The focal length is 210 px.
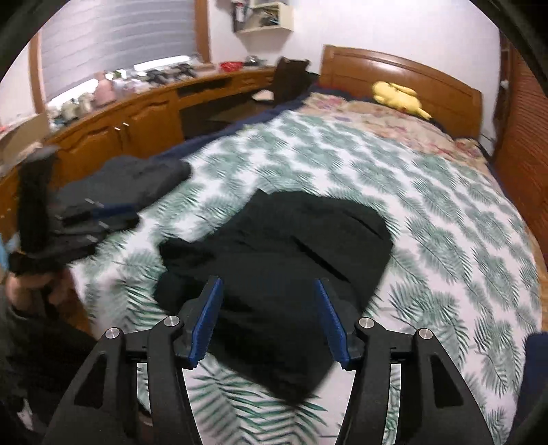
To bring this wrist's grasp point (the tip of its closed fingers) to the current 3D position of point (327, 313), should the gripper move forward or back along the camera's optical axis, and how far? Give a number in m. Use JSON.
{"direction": "back", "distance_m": 0.039}

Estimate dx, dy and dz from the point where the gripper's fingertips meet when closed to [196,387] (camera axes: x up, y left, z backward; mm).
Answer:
(-150, 83, -52)

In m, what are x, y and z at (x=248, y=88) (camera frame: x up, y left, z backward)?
(1.162, 0.163, -1.490)

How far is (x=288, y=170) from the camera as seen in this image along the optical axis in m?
0.567

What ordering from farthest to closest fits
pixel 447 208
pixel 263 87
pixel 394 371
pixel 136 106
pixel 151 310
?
1. pixel 263 87
2. pixel 136 106
3. pixel 447 208
4. pixel 151 310
5. pixel 394 371

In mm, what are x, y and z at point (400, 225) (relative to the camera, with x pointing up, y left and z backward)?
(4, -299, -406)

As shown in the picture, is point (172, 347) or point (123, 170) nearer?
point (172, 347)

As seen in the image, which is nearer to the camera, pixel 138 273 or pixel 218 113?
pixel 138 273

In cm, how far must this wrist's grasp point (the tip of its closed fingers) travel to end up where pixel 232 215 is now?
31.0

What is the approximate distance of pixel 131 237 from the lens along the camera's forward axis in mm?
371

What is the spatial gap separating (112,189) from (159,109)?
829mm

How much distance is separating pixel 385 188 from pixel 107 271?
67.9cm

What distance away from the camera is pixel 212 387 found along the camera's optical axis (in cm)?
18.6

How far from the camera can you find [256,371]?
8.03 inches

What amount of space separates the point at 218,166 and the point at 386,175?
514mm

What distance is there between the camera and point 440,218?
41.5 cm

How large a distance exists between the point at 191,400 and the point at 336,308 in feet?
0.700

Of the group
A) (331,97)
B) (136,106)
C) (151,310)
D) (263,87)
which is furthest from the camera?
(263,87)

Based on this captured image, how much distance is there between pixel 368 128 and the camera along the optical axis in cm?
94.0

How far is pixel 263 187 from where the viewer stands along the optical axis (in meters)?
0.502

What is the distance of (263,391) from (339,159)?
2.107 feet

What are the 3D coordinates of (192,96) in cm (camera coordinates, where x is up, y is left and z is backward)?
(84.8, 49.2, -111.9)

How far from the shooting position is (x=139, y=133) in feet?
3.059

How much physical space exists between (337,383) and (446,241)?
15.92 inches

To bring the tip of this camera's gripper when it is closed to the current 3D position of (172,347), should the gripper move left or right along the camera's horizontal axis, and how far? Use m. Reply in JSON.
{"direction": "left", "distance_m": 0.036}

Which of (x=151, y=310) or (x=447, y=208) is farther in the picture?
(x=447, y=208)

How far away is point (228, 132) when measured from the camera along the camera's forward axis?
82.0 cm
